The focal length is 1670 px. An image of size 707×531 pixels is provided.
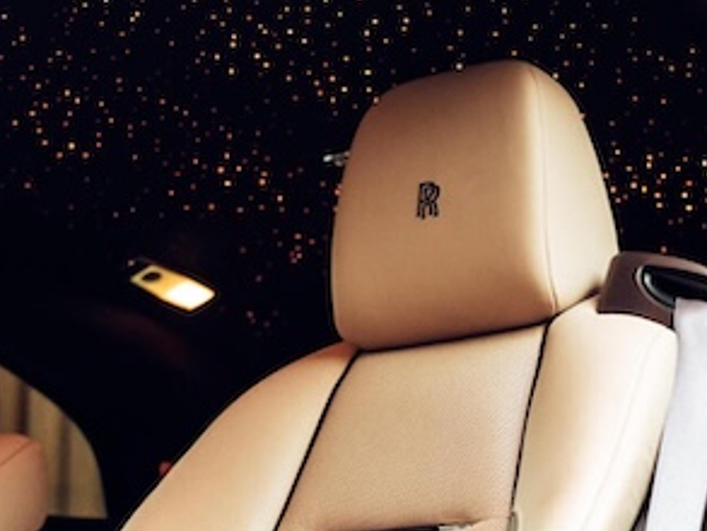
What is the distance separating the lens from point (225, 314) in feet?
9.03

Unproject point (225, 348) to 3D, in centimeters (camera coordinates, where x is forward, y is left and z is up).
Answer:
(282, 21, -14)

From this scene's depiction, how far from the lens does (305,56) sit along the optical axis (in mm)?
2114

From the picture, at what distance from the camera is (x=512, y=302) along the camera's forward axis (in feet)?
5.84

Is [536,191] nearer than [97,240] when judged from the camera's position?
Yes

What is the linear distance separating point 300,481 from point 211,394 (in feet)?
3.26

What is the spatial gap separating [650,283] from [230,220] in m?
0.93

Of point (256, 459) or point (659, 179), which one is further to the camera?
point (659, 179)

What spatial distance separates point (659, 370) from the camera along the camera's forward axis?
1651 millimetres

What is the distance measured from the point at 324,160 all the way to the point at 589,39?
52 centimetres

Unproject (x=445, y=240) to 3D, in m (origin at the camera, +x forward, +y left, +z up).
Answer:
(1.82, -0.10, 0.03)

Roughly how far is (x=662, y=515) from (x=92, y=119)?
107cm

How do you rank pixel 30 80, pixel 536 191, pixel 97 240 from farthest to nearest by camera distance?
pixel 97 240 > pixel 30 80 > pixel 536 191

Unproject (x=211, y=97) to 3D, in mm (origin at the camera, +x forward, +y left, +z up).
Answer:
(2215, 188, 222)

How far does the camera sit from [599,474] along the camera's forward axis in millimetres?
1558

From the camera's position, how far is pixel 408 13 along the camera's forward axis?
78.0 inches

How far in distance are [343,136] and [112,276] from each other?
604 millimetres

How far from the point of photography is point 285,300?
8.86ft

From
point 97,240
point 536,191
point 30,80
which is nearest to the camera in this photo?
point 536,191

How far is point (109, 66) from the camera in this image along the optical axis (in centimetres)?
217

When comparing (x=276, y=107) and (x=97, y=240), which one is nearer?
(x=276, y=107)

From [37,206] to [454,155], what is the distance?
3.13ft

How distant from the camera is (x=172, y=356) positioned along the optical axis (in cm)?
284
